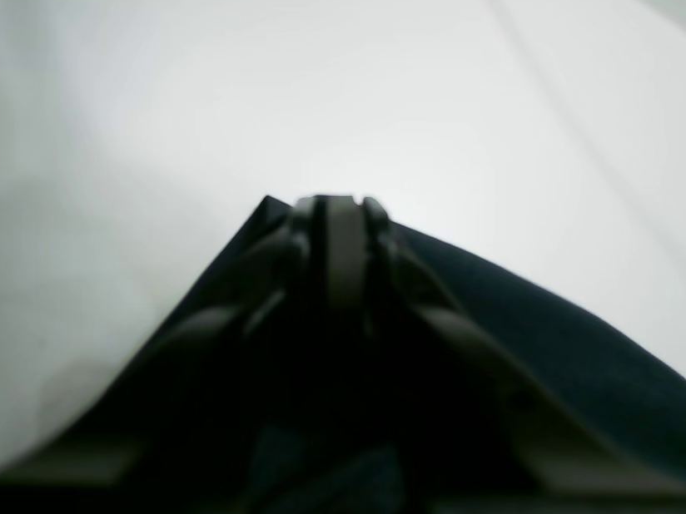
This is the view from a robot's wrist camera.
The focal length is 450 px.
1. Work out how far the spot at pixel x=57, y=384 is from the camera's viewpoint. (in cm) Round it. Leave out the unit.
16
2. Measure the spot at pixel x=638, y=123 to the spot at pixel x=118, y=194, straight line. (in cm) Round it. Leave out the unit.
32
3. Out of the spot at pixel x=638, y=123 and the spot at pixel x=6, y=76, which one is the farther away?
spot at pixel x=638, y=123
